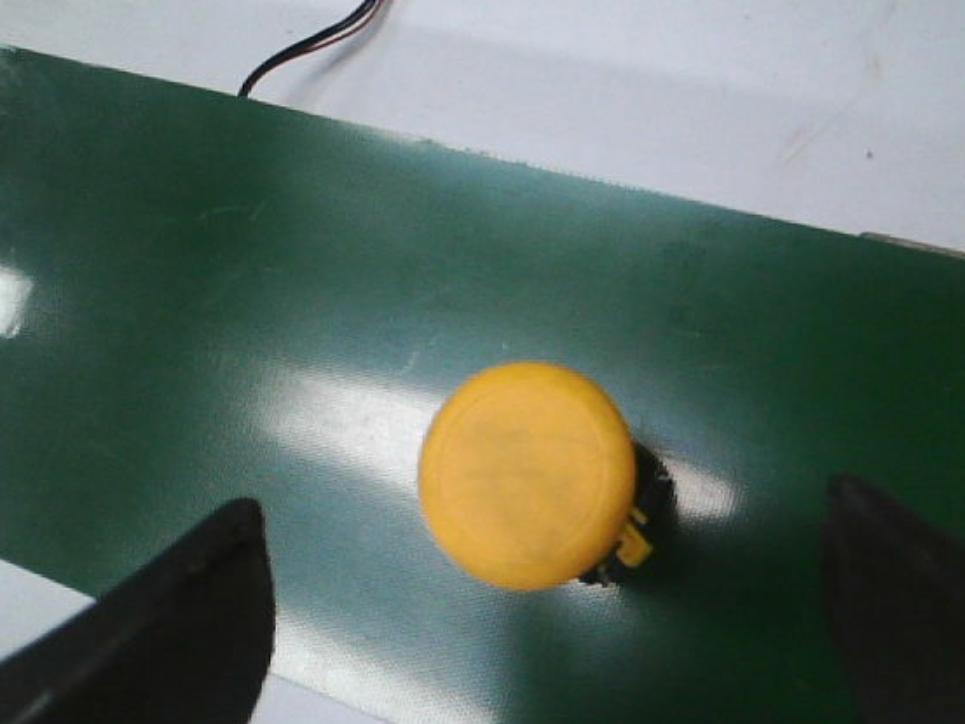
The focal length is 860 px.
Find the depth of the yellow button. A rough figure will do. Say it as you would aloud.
six inches
